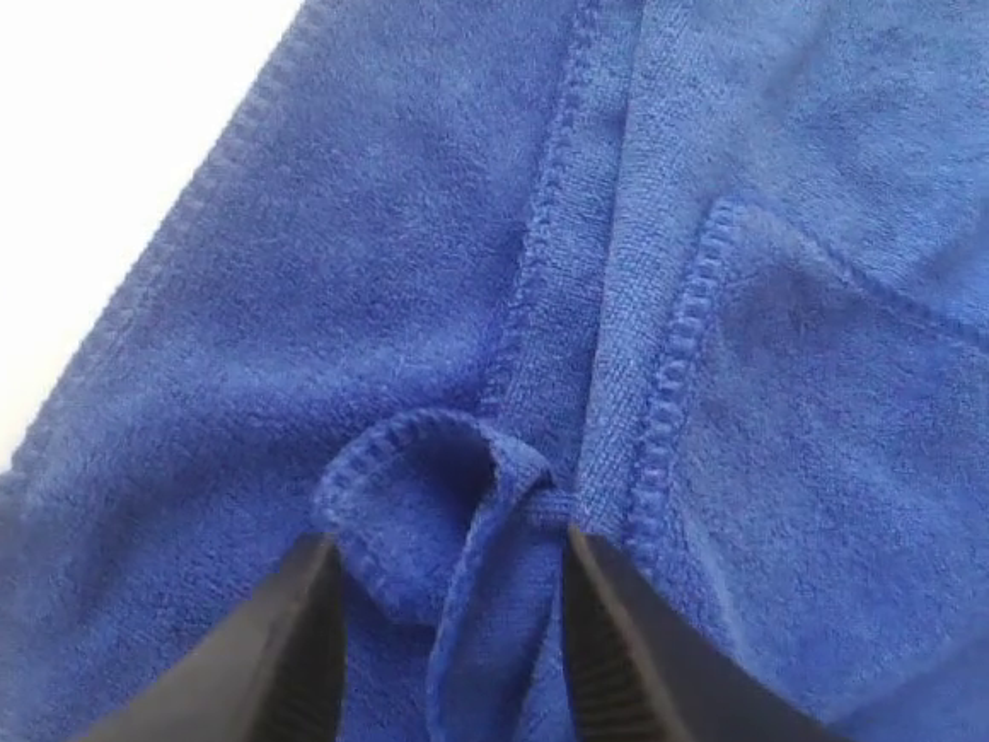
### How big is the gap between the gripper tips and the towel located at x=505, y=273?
Close to 75mm.

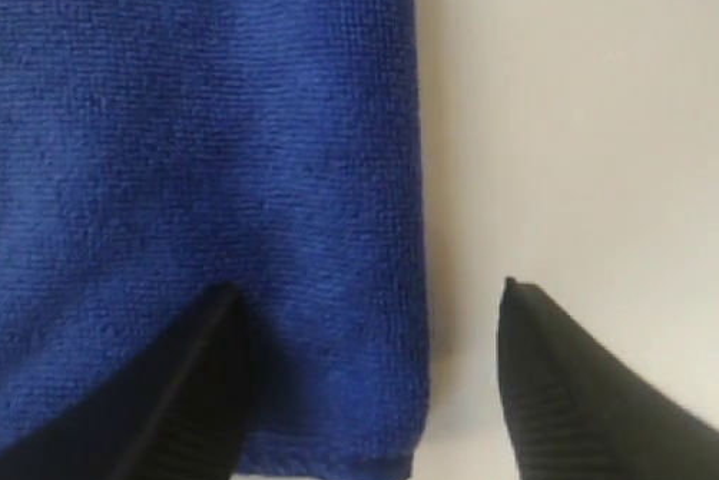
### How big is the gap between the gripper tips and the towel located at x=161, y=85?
Close to 56mm.

